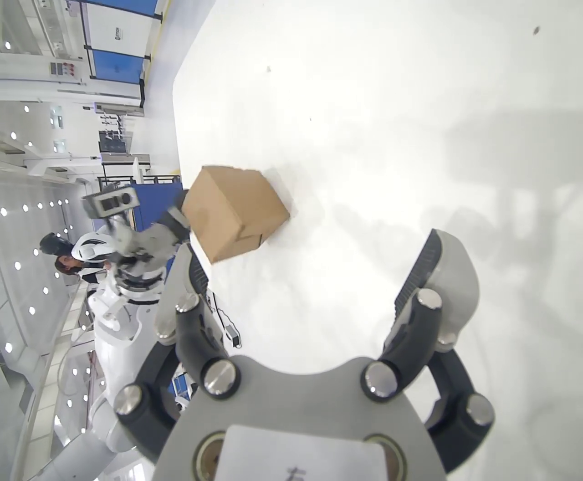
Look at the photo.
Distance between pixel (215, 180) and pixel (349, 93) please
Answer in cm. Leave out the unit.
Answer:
16.2
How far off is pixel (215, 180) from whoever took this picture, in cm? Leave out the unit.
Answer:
24.5
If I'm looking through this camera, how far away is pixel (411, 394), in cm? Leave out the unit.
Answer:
18.4
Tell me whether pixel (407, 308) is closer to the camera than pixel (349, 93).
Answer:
yes
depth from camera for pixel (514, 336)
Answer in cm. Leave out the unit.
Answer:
12.5
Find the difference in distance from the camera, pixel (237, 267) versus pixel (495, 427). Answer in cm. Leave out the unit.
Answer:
29.3
